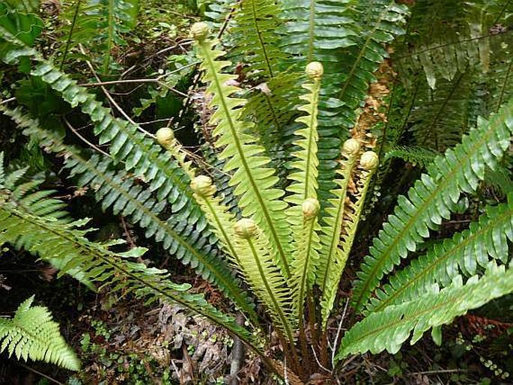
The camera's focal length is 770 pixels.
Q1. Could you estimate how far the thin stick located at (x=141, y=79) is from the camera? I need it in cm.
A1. 153.1 cm.

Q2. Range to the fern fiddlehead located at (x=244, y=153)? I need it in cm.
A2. 114.4 cm.

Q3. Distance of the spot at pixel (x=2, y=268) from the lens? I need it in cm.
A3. 147.2 cm.

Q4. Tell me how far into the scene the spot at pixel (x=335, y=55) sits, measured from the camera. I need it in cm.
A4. 132.9 cm.

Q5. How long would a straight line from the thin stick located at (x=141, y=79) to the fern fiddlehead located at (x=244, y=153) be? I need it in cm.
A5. 47.0 cm.

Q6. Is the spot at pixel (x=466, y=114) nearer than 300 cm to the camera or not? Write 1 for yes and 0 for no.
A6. 1

